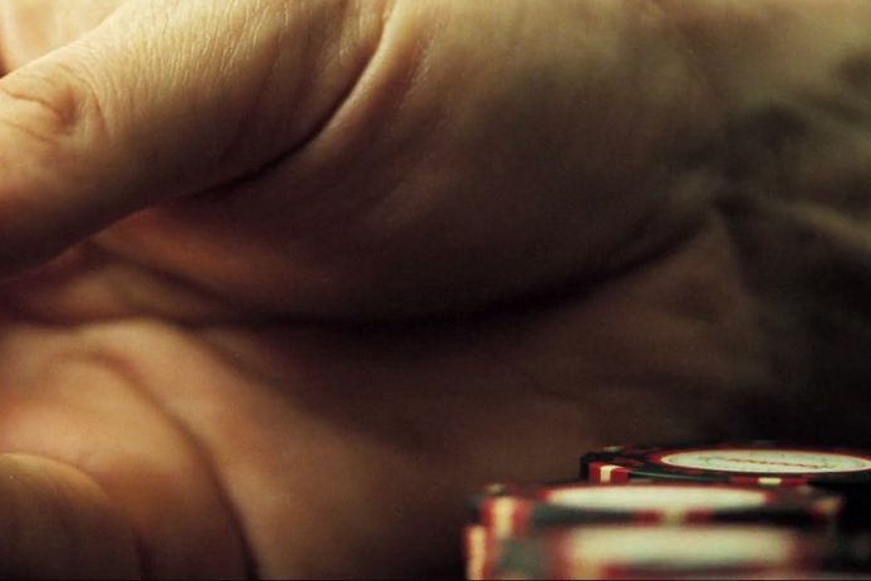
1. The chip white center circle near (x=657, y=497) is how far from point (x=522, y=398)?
It's about 7.0 centimetres.
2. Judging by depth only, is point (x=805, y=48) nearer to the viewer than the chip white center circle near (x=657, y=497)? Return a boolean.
false
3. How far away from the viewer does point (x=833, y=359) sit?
It's roughly 31.6 centimetres from the lens.
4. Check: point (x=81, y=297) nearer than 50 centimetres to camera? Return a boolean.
true
